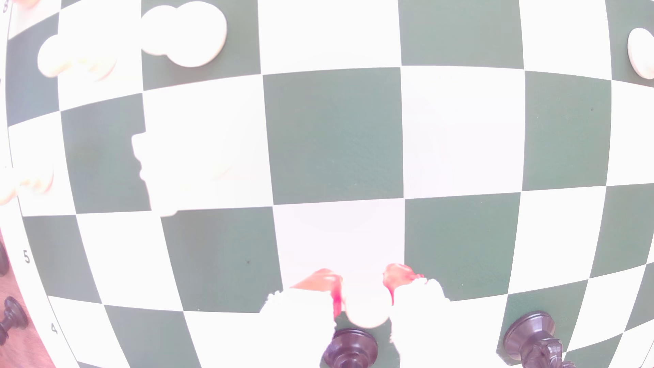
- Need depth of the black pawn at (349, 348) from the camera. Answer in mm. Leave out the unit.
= 129
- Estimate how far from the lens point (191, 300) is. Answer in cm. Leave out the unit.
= 13.0
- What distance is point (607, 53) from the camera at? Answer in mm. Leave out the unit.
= 106
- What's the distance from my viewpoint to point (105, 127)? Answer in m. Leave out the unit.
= 0.111
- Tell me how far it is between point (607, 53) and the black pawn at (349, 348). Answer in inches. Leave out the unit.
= 5.2
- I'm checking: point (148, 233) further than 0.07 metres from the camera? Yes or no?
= Yes.
